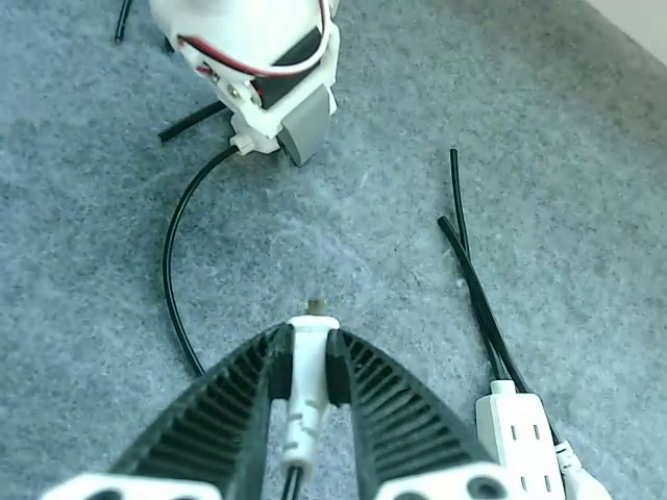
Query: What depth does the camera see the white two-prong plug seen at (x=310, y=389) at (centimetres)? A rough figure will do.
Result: 12cm
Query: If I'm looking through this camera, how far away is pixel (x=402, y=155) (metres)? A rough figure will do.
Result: 0.27m
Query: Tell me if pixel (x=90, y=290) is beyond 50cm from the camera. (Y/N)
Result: N
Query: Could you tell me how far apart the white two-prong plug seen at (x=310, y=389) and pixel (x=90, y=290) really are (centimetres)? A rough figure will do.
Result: 13cm
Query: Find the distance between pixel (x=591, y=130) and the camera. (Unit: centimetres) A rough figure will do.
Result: 32cm
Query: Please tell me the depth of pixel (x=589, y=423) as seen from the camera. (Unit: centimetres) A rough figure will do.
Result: 24cm
